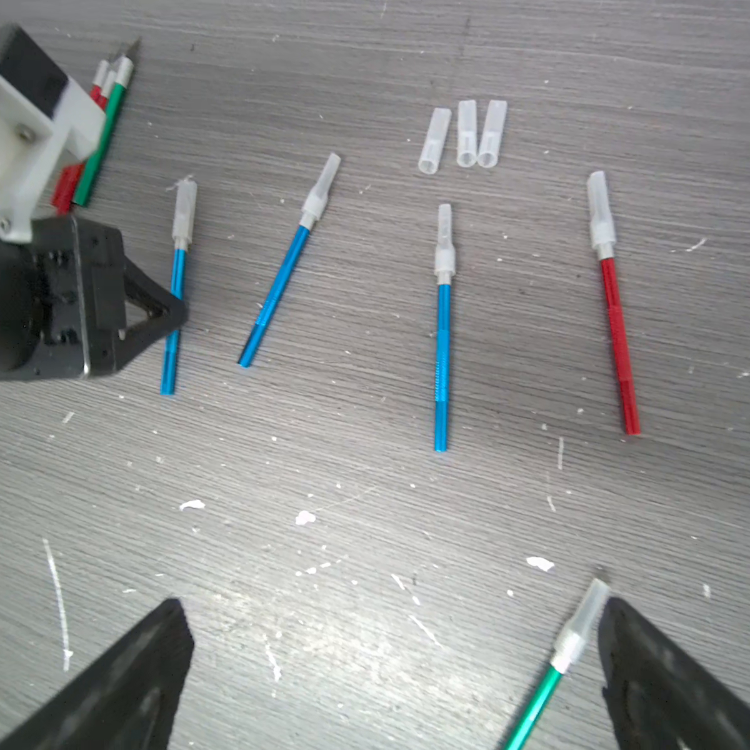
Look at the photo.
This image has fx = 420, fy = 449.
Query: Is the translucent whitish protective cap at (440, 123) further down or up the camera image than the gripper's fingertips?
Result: Up.
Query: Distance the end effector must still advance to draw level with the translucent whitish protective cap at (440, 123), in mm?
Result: 256 millimetres.
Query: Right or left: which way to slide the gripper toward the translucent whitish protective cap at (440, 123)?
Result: Right.
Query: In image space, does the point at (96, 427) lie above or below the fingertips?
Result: Above.
